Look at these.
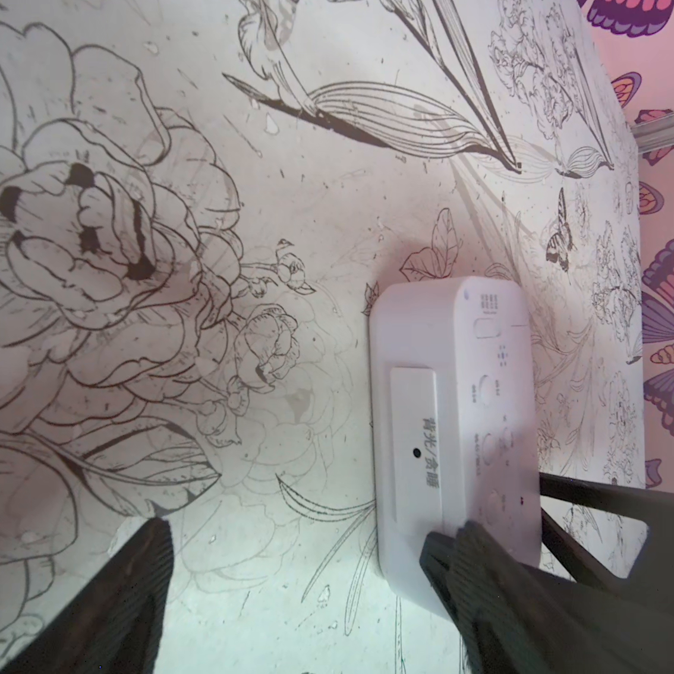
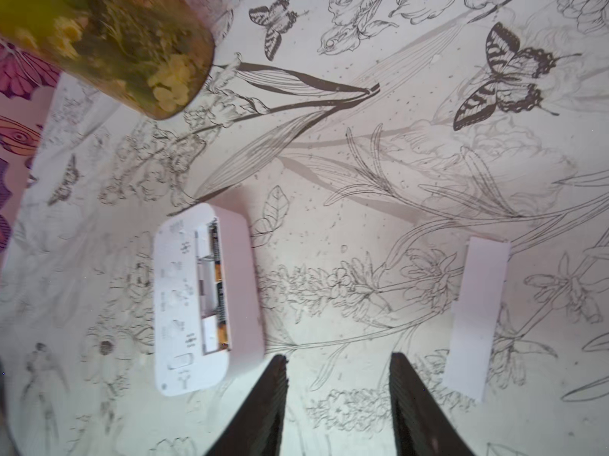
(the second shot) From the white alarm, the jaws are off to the right as seen in the photo.
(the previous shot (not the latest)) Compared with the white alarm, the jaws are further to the left in the image.
